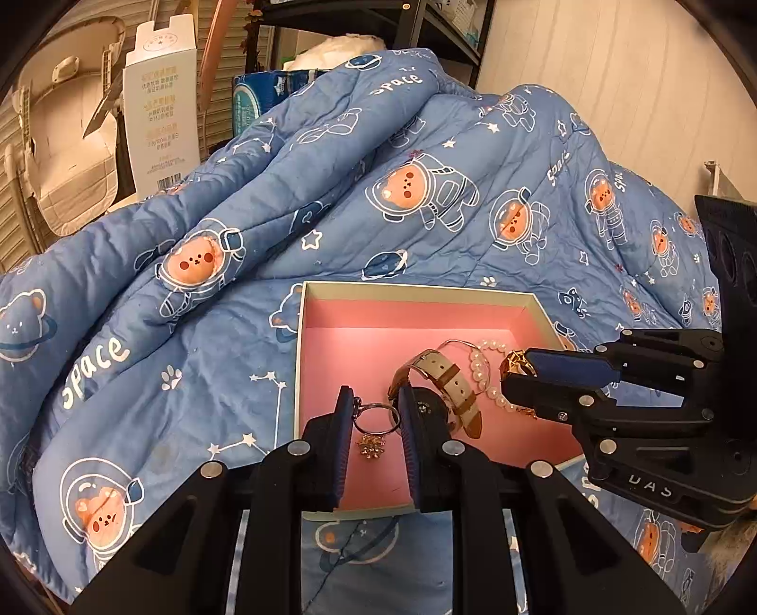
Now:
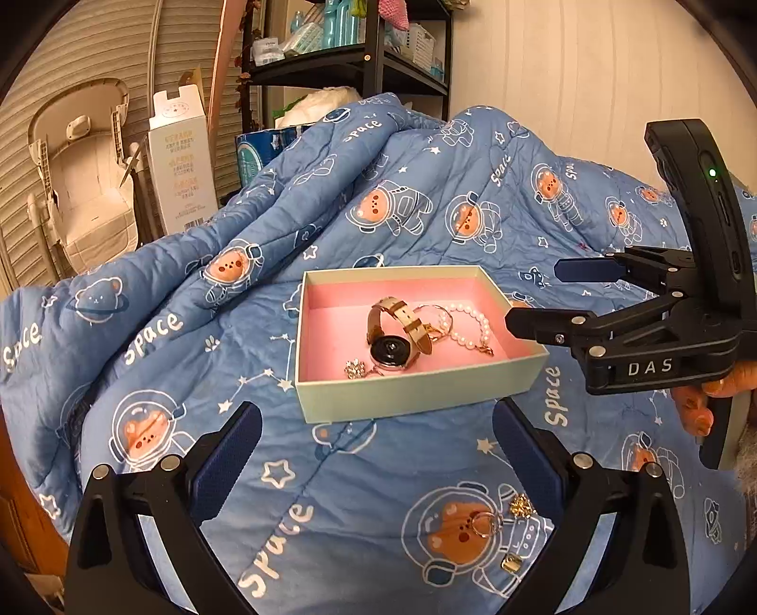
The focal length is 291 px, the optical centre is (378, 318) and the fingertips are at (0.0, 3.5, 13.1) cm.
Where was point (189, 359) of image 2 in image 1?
[140, 405]
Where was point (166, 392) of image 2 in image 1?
[114, 461]
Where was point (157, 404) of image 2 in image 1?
[106, 478]
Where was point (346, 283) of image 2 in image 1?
[361, 301]
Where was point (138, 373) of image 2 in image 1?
[77, 430]
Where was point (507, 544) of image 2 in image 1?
out of view
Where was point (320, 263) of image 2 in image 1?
[323, 256]
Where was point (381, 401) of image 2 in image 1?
[405, 504]
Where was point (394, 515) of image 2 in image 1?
out of view
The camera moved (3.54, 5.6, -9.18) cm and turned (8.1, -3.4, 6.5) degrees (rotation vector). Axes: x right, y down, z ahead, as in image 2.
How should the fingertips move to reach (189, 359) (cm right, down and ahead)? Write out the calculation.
Match in image 1: (140, 405)
Lens distortion: too large to triangulate
Depth by eye ~ 22.6 cm
Right of the camera ~ -17.5 cm
Down from the camera ~ 3.8 cm
From the fingertips = (right, down, depth) - fingertips = (-17.5, 3.8, 22.6) - (0.0, 3.5, 13.1) = (-17.5, 0.3, 9.5) cm
Between the fingers? no
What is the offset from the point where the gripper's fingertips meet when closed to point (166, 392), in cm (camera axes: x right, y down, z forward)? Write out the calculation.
Match in image 1: (114, 461)
Lens distortion: too large to triangulate
Depth by eye ~ 19.1 cm
Right of the camera ~ -17.8 cm
Down from the camera ~ 6.2 cm
From the fingertips = (right, down, depth) - fingertips = (-17.8, 6.2, 19.1) - (0.0, 3.5, 13.1) = (-17.8, 2.7, 6.0) cm
Between the fingers? no
